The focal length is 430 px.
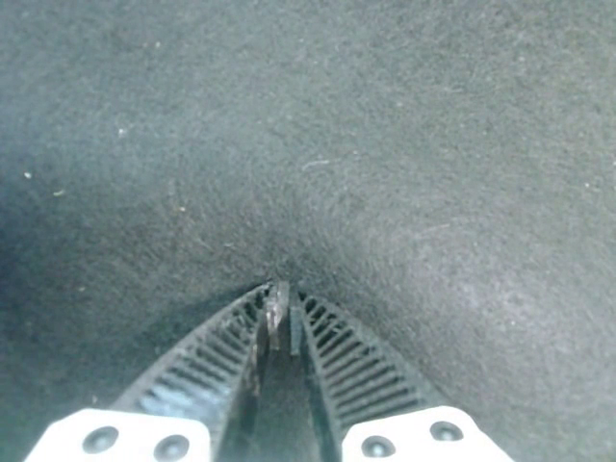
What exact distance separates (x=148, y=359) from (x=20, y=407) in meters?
0.041

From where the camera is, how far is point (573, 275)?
133 mm

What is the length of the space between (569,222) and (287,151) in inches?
3.52

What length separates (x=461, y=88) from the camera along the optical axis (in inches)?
4.80

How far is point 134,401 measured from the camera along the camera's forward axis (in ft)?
0.288

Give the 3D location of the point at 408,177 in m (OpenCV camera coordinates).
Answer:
(0.028, -0.017, 0.133)

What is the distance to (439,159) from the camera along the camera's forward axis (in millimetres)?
134

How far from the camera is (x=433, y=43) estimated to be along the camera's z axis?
122 mm

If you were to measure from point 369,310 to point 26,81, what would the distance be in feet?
0.410

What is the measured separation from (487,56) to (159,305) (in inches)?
4.69

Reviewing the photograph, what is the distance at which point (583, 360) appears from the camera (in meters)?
0.132

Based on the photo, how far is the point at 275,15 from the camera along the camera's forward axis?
12.1 centimetres

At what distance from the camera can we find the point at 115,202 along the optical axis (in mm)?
131

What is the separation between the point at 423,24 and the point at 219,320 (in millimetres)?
98

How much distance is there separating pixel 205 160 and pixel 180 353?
0.059 metres

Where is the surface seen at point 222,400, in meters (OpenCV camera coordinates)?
(-0.019, 0.034, 0.088)

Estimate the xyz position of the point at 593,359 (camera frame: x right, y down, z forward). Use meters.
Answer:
(0.083, 0.039, 0.132)

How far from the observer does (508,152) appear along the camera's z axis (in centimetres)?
12.6
